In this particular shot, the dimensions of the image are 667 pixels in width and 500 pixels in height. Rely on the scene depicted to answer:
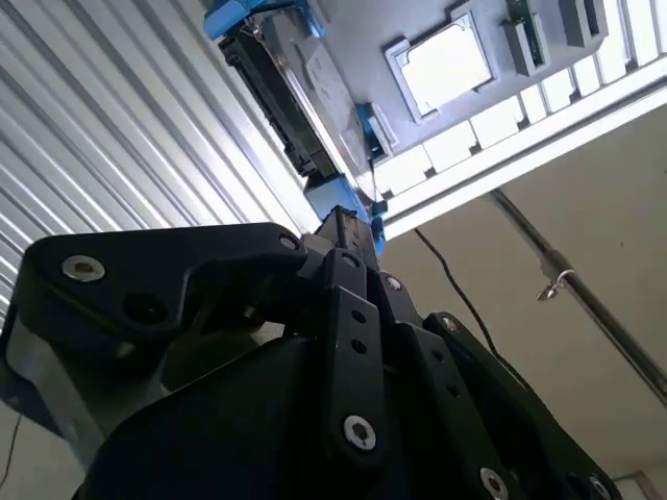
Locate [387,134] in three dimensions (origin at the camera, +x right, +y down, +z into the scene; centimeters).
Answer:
(4.2, -8.6, 31.4)

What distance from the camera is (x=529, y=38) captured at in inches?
10.52

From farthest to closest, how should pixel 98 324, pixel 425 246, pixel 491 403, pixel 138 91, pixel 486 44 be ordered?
pixel 425 246 > pixel 138 91 > pixel 486 44 > pixel 491 403 > pixel 98 324

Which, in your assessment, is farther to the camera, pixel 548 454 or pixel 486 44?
pixel 486 44

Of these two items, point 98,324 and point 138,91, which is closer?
point 98,324

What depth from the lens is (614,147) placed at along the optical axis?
1150mm

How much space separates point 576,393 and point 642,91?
70.47 inches

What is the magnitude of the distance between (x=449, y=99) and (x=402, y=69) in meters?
0.040

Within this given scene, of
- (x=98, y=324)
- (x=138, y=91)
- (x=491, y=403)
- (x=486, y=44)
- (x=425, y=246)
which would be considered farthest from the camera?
(x=425, y=246)

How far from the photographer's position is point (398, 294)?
121 mm

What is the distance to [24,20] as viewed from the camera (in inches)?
11.47

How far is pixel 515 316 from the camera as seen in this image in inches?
60.07

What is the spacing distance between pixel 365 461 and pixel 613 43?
1.138 feet

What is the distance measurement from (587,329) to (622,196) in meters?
0.570

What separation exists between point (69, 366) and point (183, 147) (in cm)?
30.1

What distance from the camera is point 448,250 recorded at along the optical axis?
1357 millimetres

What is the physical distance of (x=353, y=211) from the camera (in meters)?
0.165

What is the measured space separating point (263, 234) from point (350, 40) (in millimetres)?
225

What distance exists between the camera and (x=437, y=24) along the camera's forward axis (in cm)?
27.7

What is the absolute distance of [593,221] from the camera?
4.137 ft

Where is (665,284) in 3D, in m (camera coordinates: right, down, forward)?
(1.081, 0.119, 1.322)

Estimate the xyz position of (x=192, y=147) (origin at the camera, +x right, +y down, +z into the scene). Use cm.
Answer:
(-11.4, -8.3, 33.8)

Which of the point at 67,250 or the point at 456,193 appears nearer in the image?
the point at 67,250
